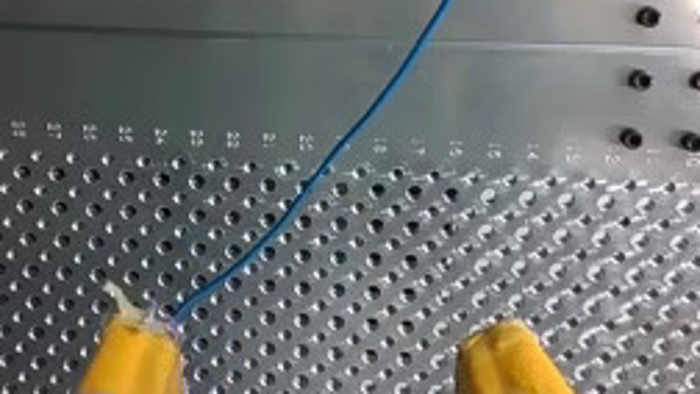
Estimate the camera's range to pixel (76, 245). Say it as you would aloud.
Four hundred seventy-four millimetres
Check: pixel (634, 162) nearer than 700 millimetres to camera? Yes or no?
Yes
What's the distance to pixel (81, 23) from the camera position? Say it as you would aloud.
Four hundred thirty-seven millimetres
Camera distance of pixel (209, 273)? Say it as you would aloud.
Four hundred seventy-five millimetres
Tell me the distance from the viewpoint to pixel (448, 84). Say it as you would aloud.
Four hundred thirty-five millimetres
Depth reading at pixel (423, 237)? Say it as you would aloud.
Four hundred sixty-one millimetres
